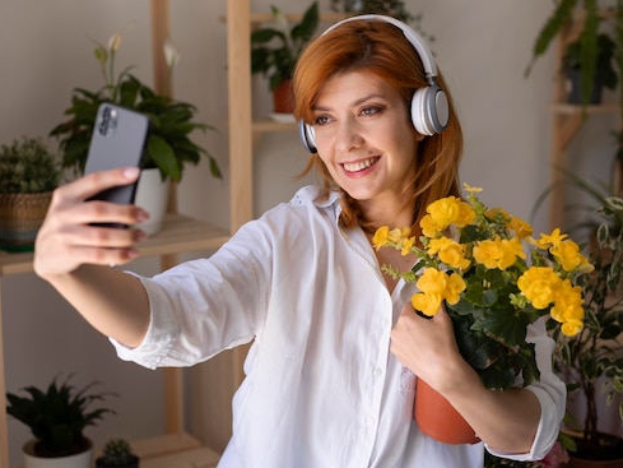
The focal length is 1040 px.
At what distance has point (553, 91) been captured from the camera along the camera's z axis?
351cm

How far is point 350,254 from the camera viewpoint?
1505 millimetres

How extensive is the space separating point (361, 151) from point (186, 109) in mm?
1033

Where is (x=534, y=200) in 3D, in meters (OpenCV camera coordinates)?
(0.75, -0.11, 3.54)

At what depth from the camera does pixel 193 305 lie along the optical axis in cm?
127

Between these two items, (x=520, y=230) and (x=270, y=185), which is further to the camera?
(x=270, y=185)

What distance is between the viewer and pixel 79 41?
8.29ft

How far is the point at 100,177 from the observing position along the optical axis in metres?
0.93

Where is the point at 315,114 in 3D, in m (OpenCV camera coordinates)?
(0.01, -0.17, 1.52)

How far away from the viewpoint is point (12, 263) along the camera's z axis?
209 centimetres

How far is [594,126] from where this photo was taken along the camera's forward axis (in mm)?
3654

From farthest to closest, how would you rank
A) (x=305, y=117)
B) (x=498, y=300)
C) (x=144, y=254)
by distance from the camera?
(x=144, y=254) > (x=305, y=117) > (x=498, y=300)

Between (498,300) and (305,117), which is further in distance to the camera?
(305,117)

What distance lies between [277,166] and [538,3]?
1.09m

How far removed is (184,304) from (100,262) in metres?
0.32

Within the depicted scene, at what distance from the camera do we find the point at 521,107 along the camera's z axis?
135 inches

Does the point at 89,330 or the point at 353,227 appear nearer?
the point at 353,227

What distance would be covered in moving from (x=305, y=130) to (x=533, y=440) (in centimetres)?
55

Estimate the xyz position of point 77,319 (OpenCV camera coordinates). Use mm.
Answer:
(-592, 215, 2614)

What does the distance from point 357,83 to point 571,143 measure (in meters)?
2.29

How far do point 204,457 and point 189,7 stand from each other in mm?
1148

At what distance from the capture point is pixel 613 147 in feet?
12.1

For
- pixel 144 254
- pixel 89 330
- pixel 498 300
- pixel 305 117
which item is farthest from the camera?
pixel 89 330
